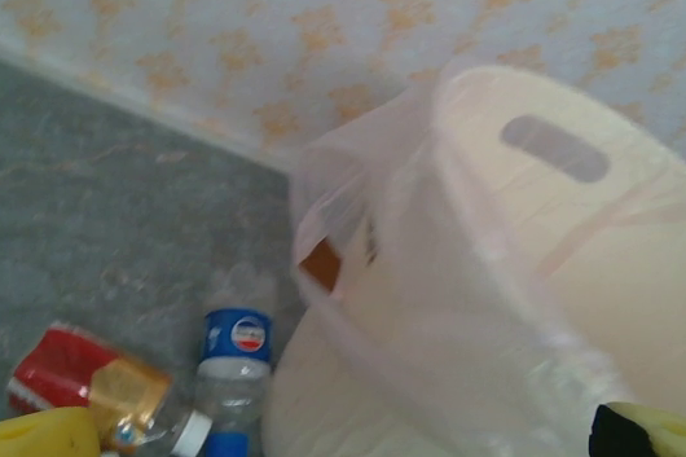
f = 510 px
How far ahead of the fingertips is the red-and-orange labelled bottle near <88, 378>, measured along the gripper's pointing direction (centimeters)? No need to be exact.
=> About 19 cm.
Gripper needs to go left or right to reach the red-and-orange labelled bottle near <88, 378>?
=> Left.
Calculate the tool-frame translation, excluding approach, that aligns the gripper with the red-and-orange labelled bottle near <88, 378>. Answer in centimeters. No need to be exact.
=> Left by 16 cm; down by 15 cm.
